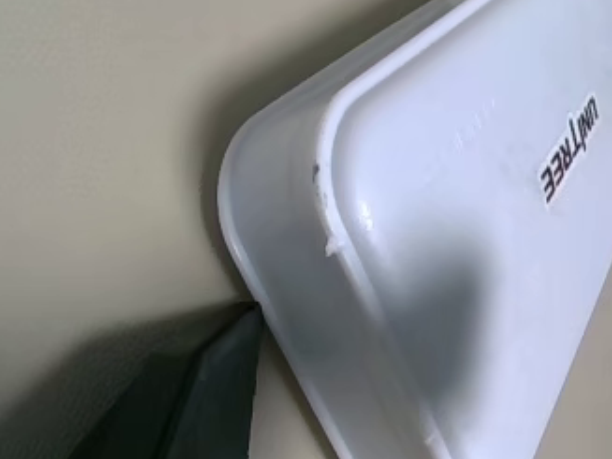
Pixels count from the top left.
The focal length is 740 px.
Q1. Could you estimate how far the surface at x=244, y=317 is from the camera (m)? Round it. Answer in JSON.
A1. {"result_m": 0.12}

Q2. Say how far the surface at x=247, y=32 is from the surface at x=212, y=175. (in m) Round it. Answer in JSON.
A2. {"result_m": 0.03}

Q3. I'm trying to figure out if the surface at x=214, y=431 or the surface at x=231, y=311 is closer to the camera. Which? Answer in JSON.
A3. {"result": "surface at x=214, y=431"}

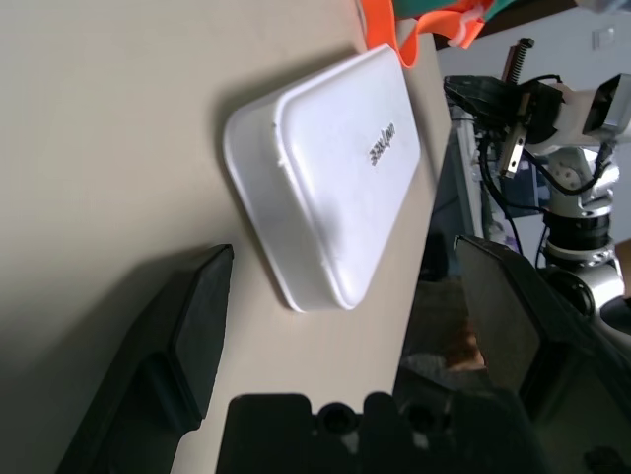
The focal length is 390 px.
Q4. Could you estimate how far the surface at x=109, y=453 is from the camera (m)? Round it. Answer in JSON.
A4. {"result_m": 0.07}

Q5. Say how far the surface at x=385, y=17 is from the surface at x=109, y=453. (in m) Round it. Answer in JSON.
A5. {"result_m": 0.34}

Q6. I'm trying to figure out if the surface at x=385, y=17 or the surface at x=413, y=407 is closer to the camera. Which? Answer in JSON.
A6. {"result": "surface at x=413, y=407"}

